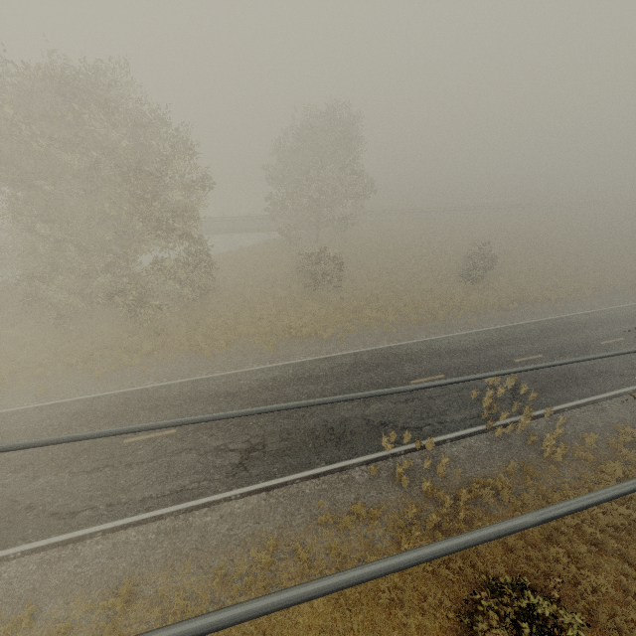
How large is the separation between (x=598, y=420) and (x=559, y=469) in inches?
186

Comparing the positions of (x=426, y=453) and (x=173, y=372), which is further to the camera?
(x=173, y=372)

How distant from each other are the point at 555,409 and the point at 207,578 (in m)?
18.0

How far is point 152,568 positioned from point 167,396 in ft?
26.1

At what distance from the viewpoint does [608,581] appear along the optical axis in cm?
1080

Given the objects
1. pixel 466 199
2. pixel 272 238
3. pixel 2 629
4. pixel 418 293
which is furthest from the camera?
pixel 466 199

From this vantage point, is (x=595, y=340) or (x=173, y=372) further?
(x=595, y=340)

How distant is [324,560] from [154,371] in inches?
540

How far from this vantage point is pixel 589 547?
38.5ft

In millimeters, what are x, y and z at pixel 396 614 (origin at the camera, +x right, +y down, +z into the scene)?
(2482, 9437, 10117)

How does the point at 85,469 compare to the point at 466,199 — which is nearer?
the point at 85,469

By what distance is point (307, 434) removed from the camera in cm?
1515

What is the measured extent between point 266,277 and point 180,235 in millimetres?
12352

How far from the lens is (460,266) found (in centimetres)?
3250

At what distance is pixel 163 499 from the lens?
12539mm

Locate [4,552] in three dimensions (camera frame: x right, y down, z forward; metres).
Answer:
(-10.81, 8.07, 10.96)

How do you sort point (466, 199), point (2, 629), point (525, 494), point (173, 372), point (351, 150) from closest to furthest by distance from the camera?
point (2, 629) → point (525, 494) → point (173, 372) → point (351, 150) → point (466, 199)

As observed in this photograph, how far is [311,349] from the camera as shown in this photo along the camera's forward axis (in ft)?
69.0

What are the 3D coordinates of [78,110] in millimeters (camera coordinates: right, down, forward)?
(-11662, -10069, 15453)

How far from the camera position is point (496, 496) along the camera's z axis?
13.2m

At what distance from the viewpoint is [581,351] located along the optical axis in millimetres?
21125

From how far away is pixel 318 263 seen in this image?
28.1 m

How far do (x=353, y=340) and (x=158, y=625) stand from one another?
16.3 meters
